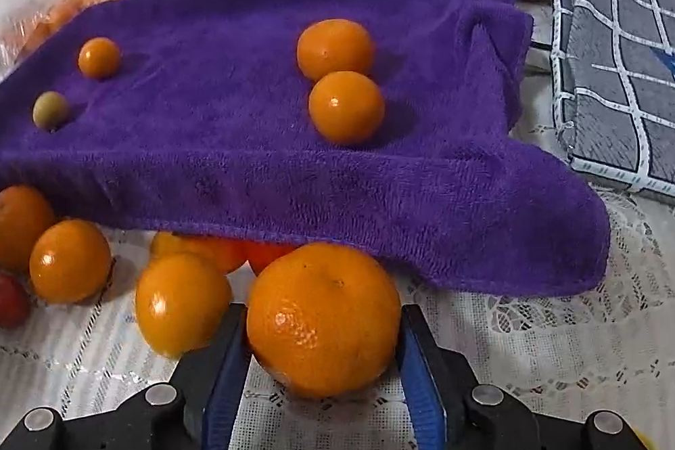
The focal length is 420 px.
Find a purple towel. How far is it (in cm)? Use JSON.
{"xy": [203, 138], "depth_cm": 19.9}
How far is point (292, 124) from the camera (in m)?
0.20
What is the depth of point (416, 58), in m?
0.21
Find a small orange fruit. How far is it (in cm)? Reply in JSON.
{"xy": [345, 104], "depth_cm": 16.2}
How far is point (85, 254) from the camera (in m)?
0.14
